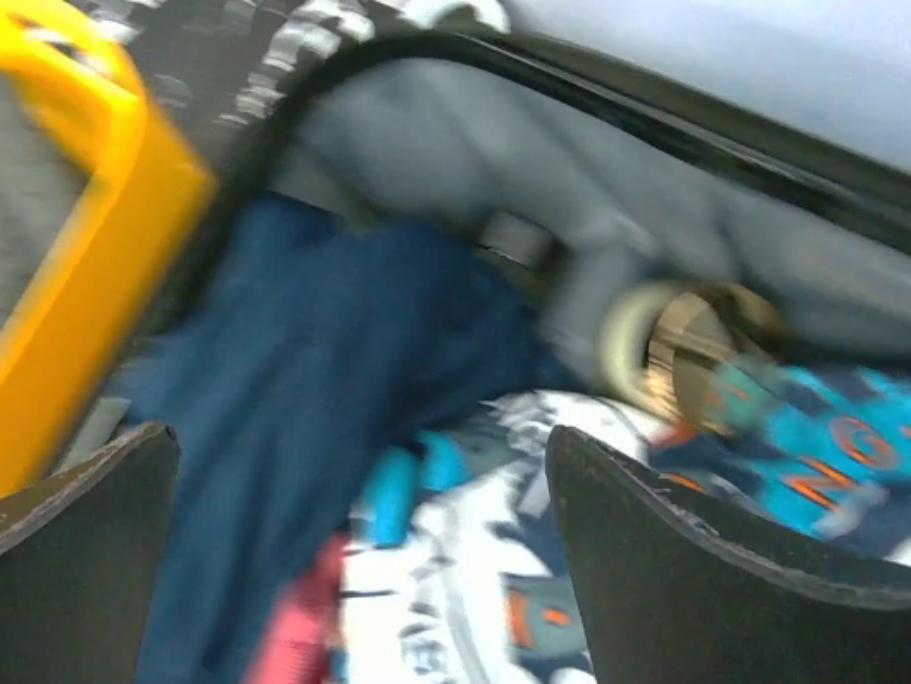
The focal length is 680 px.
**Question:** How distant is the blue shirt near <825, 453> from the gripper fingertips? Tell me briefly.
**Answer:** The distance separating the blue shirt near <825, 453> from the fingertips is 20.4 centimetres.

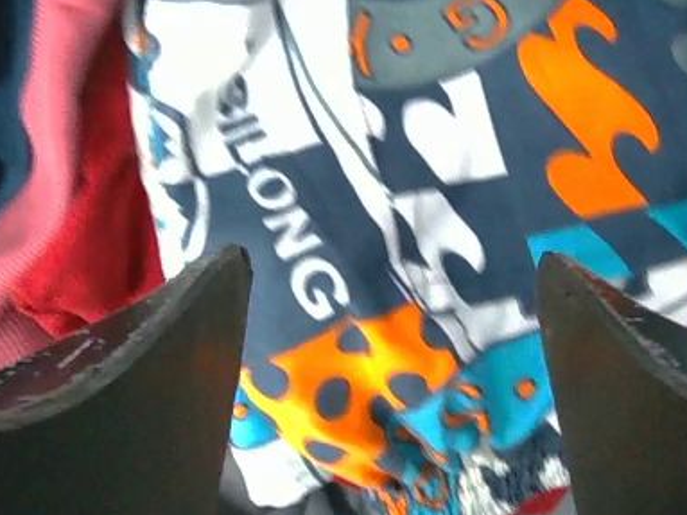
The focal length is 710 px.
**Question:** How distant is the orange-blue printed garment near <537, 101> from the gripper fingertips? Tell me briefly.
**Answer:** The distance separating the orange-blue printed garment near <537, 101> from the fingertips is 9.6 centimetres.

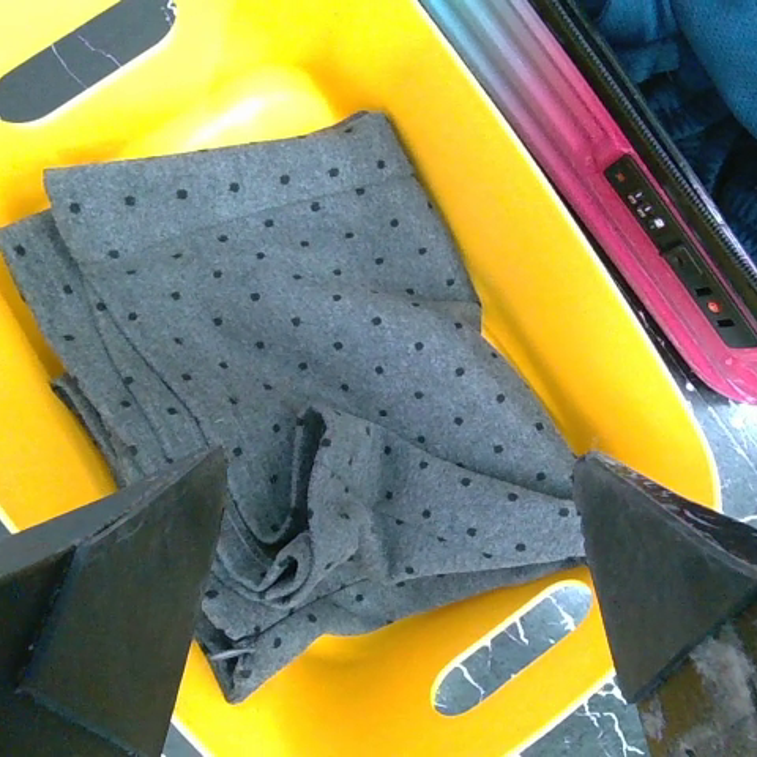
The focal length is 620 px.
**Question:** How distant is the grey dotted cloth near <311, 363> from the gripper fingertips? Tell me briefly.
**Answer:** The distance separating the grey dotted cloth near <311, 363> from the fingertips is 14.9 centimetres.

